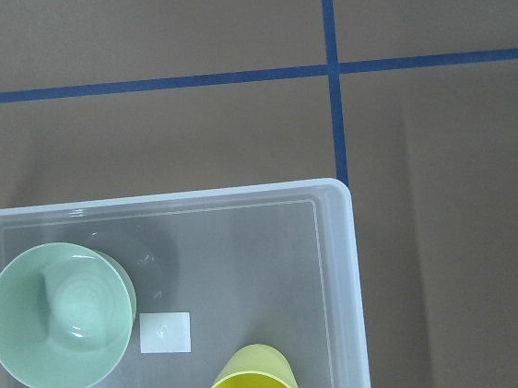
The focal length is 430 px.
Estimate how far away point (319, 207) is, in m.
0.373
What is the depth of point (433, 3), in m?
0.378
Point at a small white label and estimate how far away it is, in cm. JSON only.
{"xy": [165, 332], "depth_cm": 37.6}
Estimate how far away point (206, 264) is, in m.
0.377
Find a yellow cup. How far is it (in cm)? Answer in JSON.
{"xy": [257, 365], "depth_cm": 30.8}
